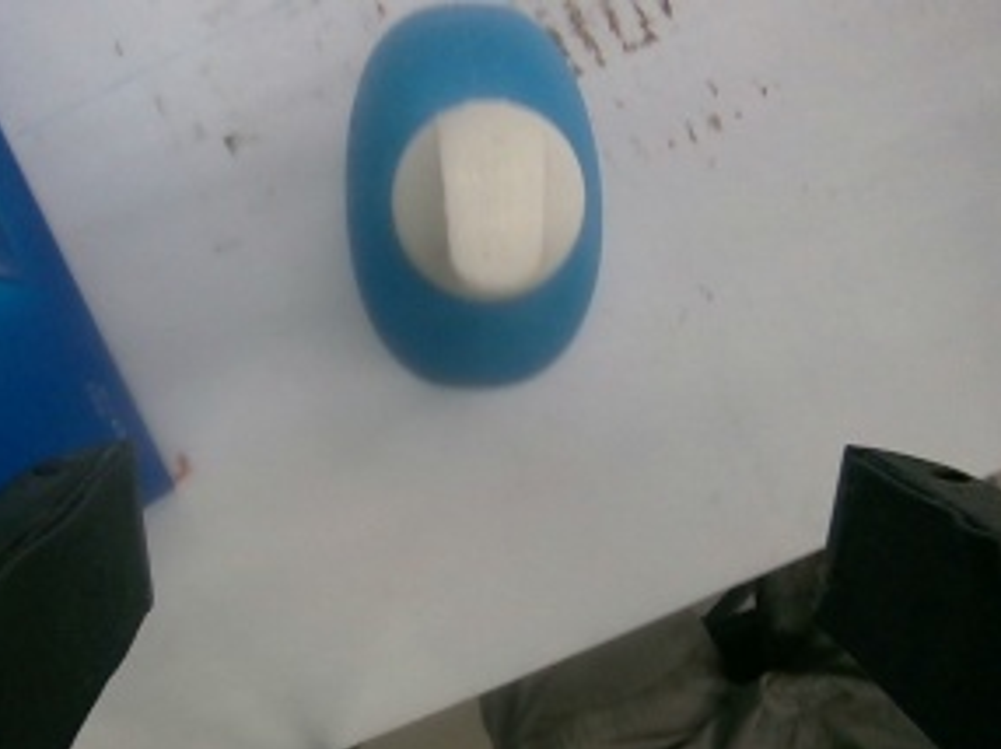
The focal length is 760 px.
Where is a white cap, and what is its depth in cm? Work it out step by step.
Position in the image: (488, 183)
Opposite edges: (393, 201), (582, 201)
Size in pixels = 582 − 393 = 189 px
Real size ≈ 3.2 cm
Depth = focal length × real size ÷ size in pixels = 760 × 3.2 ÷ 189 = 12.9 cm
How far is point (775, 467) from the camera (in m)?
0.324
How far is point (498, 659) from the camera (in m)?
0.336
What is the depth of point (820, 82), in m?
0.303
